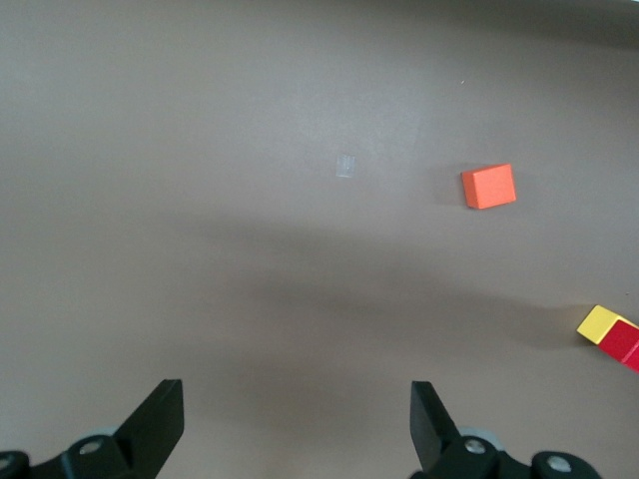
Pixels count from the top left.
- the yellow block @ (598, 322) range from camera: 0.549 m.
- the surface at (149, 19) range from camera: 0.515 m.
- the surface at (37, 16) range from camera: 0.520 m.
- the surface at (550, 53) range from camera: 0.508 m.
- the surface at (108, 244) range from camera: 0.577 m.
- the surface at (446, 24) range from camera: 0.506 m.
